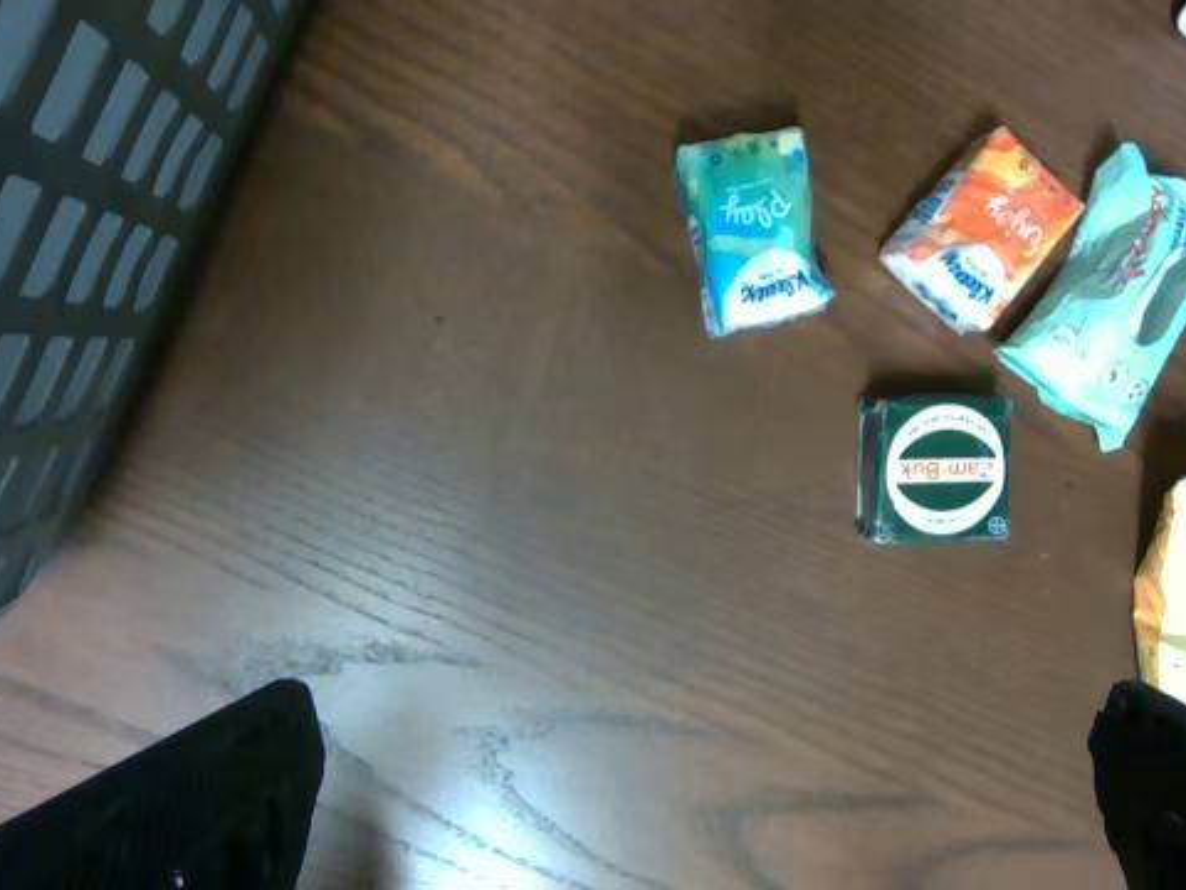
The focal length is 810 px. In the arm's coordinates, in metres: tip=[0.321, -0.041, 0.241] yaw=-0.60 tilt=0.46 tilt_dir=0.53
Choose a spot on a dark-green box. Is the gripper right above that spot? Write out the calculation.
Dark-green box: at (932, 436)
Spot straight below the gripper: (575, 500)
Offset right in the image ≈ 0.147 m
Offset up in the image ≈ 0.029 m
Image right, in the arm's axes = (cos(yaw), sin(yaw)) = (cos(-0.60), sin(-0.60)) = (0.825, -0.565)
Image up, in the arm's axes = (-sin(yaw), cos(yaw)) = (0.565, 0.825)
Move = offset right * image right + offset up * image up = 0.147 * (0.825, -0.565) + 0.029 * (0.565, 0.825) = (0.138, -0.059) m
New position = tip + move = (0.321, -0.041) + (0.138, -0.059) = (0.459, -0.100) m
Length of the move = sqrt(0.138^2 + (-0.059)^2) = 0.150 m
Lined up (within 0.02 m)? 0.150 >= 0.02, so no
